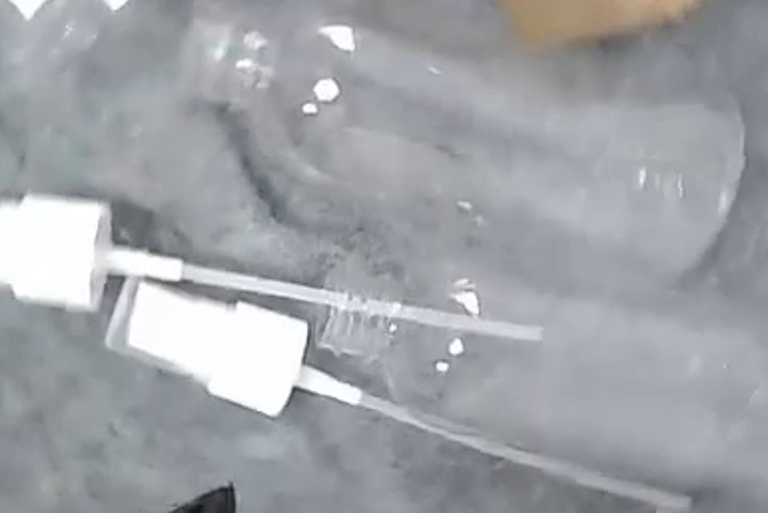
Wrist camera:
- The bottle @ (531, 164): how long?
- I'd say 140 mm.
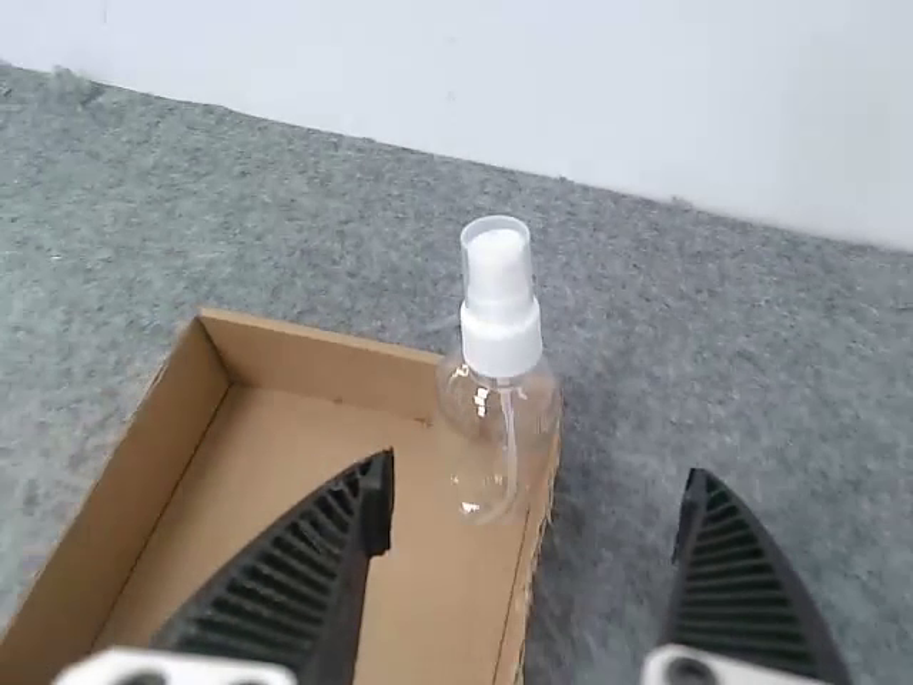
- The white spray cap @ (500, 313): how long?
- I'd say 47 mm.
